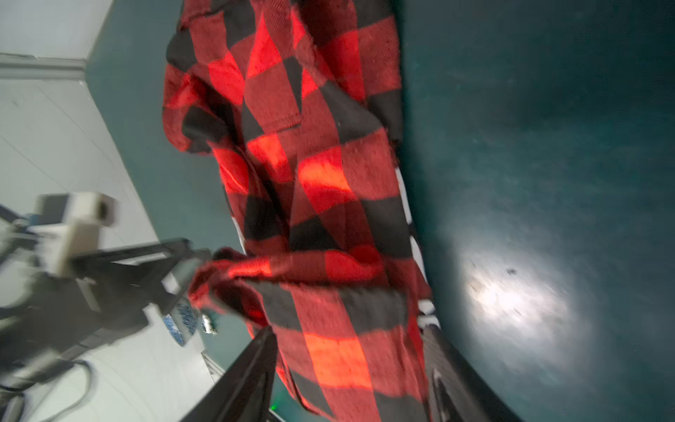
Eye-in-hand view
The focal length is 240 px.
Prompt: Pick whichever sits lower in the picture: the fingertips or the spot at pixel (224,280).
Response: The fingertips

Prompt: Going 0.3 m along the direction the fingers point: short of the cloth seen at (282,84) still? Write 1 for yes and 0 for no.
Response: 0

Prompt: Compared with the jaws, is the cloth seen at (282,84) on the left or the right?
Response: Left

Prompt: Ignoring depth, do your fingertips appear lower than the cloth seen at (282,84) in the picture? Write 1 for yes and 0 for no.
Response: 1

